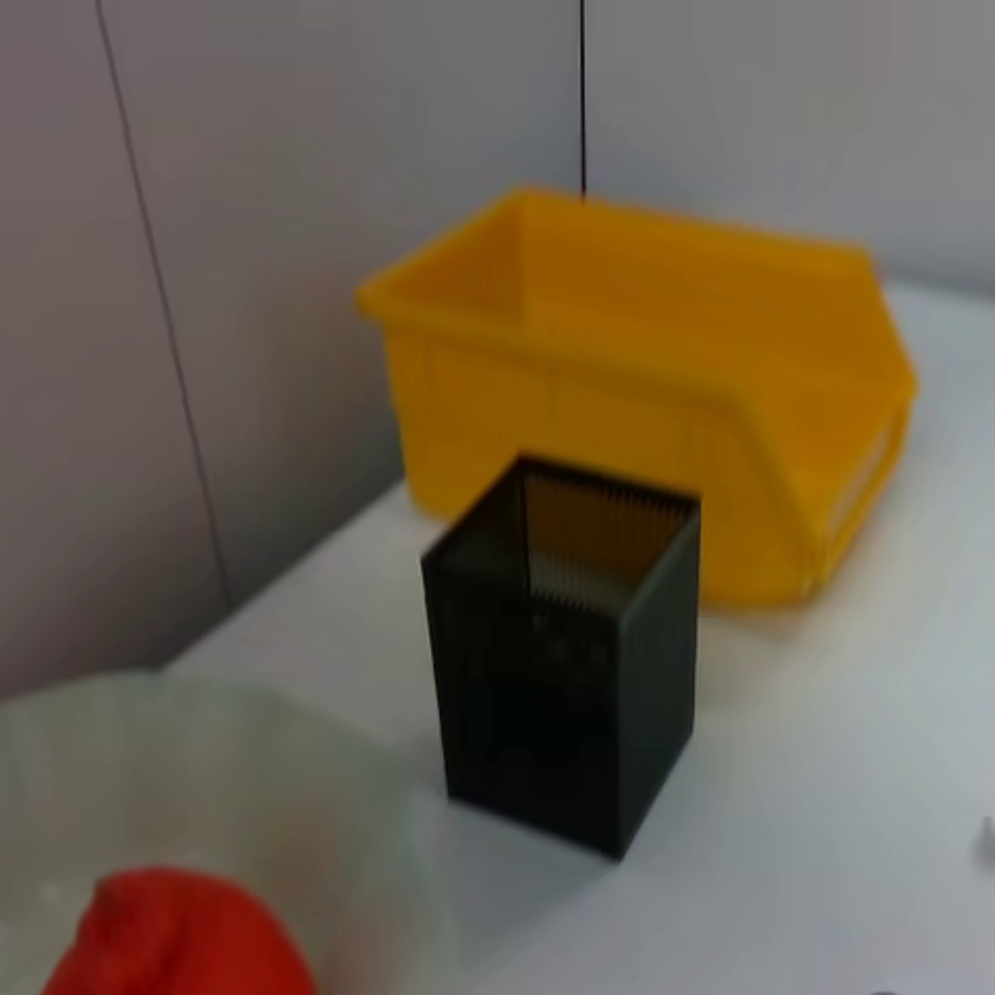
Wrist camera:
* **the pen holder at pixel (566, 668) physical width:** 9 cm.
